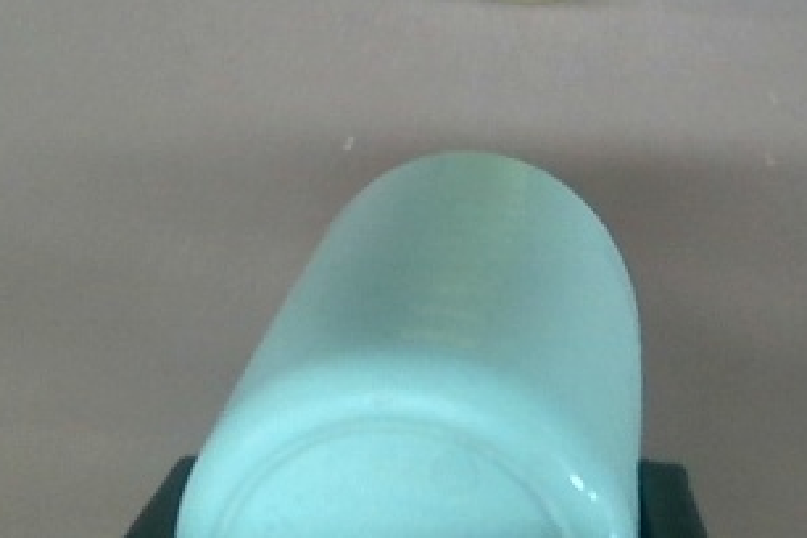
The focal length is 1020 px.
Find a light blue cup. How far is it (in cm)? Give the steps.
Location: (407, 526)
Opposite edges: (201, 455), (633, 465)
Size in the image = √((633 − 201)² + (465 − 455)²) = 432 px
Real size ≈ 5.2 cm
Distance = focal length × real size / size in the image = 1020 × 5.2 / 432 = 12.3 cm
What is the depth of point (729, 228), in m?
0.283
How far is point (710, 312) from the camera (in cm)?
28.5
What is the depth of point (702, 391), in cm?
28.8
